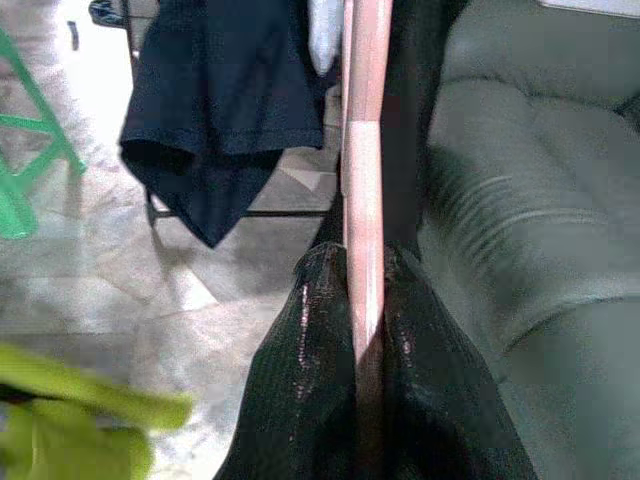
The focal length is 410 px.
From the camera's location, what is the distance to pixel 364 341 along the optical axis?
6.7cm

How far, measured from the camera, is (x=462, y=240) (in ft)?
1.915

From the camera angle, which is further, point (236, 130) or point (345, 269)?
point (236, 130)

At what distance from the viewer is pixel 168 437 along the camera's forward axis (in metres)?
0.670

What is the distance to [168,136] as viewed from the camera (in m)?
0.312

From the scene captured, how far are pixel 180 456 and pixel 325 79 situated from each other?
0.618m

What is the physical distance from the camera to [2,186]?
0.816 meters

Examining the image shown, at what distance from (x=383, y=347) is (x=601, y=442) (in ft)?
1.568

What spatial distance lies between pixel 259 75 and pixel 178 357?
58.8 cm

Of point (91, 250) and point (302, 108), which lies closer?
point (302, 108)

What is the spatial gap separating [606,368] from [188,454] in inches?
23.84

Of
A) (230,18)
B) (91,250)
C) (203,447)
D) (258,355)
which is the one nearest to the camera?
(258,355)

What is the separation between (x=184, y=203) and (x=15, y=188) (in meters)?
0.677

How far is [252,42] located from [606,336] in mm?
473

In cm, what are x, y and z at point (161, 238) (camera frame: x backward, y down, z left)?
(-93.5, 0.7, 36.7)

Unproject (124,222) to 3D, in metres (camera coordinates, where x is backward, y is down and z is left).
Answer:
(-0.956, -0.031, 0.463)

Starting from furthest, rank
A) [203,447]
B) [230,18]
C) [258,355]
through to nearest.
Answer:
1. [203,447]
2. [230,18]
3. [258,355]

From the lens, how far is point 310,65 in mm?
377

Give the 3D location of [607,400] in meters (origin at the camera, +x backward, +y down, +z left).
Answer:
(-0.415, 0.170, -0.297)

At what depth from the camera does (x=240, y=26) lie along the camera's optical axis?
0.337 meters

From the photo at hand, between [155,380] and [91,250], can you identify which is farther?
[91,250]

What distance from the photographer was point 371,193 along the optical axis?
0.074 meters

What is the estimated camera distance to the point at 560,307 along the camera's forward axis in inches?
18.41
